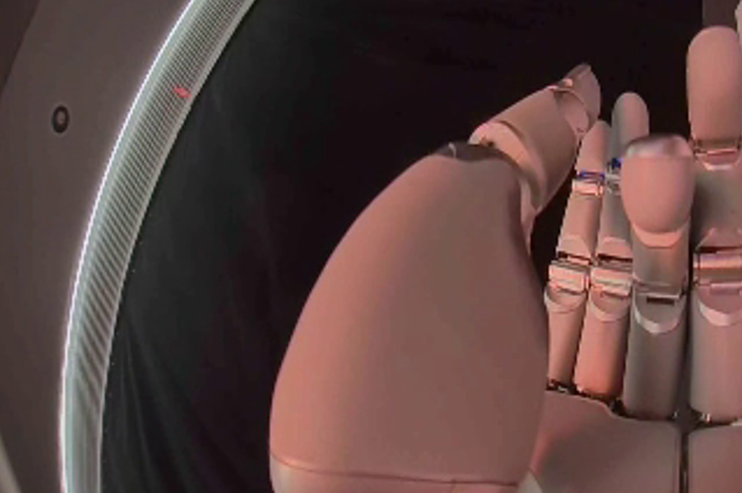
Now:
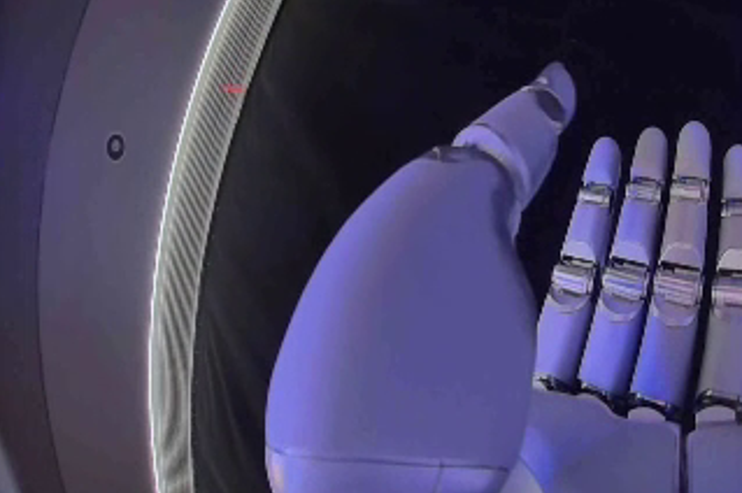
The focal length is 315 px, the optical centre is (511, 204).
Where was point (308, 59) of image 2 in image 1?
[262, 80]
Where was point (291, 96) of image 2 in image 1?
[240, 113]
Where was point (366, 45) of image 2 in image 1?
[320, 79]
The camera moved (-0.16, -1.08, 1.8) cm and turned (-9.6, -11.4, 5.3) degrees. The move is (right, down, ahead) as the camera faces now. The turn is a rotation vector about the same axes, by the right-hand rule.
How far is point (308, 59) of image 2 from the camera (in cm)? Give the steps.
In image 1: (262, 80)
Lens distortion: too large to triangulate
Estimated depth ≈ 85.3 cm
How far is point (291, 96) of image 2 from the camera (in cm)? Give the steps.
In image 1: (240, 113)
Lens distortion: too large to triangulate
Estimated depth ≈ 85.2 cm
